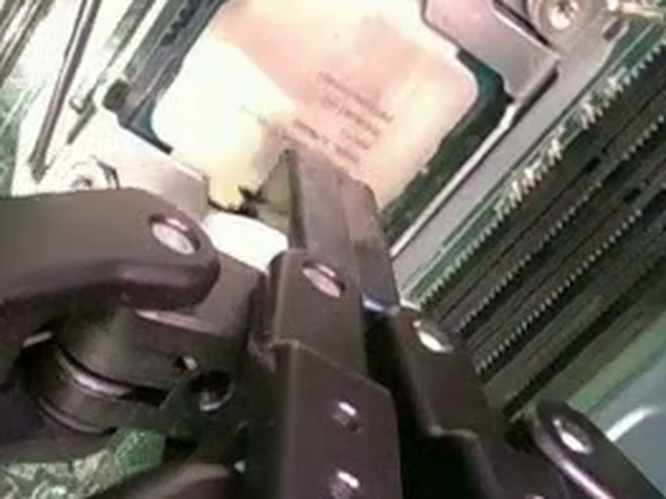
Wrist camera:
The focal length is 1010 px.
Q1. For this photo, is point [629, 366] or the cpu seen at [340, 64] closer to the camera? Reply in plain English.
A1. Comparing how far point [629, 366] and the cpu seen at [340, 64] are from the camera, the nearer is the cpu seen at [340, 64].

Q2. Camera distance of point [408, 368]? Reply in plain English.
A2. The camera is separated from point [408, 368] by 11.7cm.

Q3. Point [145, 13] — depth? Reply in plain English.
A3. From the lens, point [145, 13] is about 16.0cm away.

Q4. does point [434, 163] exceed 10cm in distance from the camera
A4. Yes

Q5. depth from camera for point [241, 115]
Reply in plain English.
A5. Along the camera's viewing axis, point [241, 115] is 16.6cm out.

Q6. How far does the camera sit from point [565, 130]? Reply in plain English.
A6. In this image, the depth of point [565, 130] is roughly 18.0cm.

